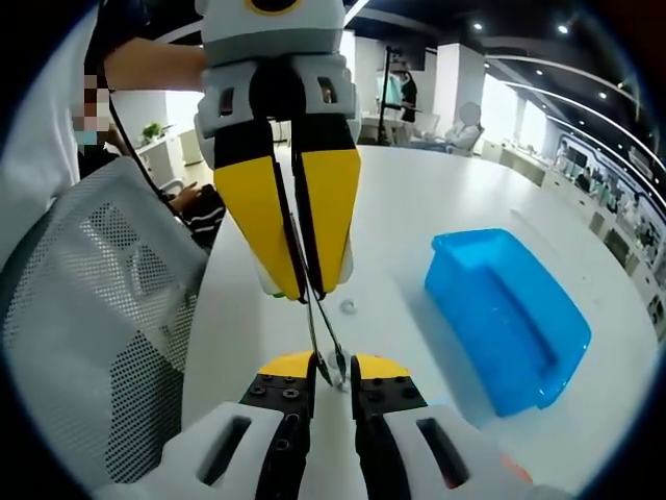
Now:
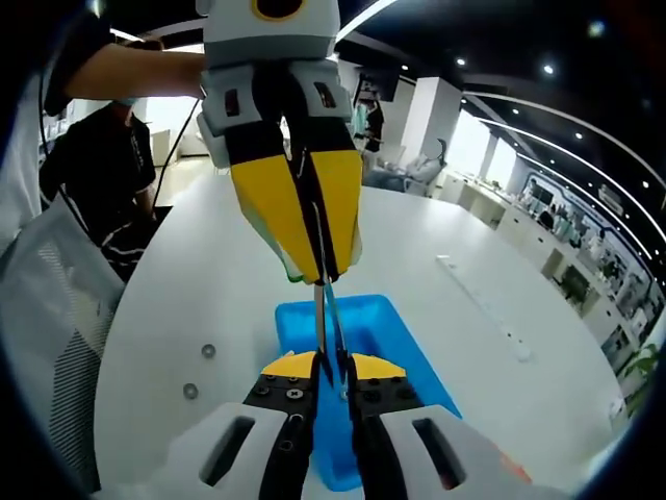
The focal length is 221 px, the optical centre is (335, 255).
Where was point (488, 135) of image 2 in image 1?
[516, 98]
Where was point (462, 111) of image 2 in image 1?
[487, 76]
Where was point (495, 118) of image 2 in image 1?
[520, 80]
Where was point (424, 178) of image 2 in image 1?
[464, 144]
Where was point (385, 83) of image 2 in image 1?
[414, 53]
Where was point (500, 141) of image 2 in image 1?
[528, 103]
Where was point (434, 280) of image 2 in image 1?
[519, 228]
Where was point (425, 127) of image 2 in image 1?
[454, 95]
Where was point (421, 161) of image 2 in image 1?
[460, 128]
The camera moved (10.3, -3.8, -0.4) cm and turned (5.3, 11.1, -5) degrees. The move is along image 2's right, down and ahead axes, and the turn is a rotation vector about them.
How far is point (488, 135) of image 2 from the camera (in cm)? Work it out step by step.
Same point in image 1: (516, 98)
Lens distortion: too large to triangulate
Depth by eye ≈ 380.0 cm
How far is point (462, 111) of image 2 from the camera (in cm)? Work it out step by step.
Same point in image 1: (487, 76)
Lens distortion: too large to triangulate
Depth by eye ≈ 336.6 cm
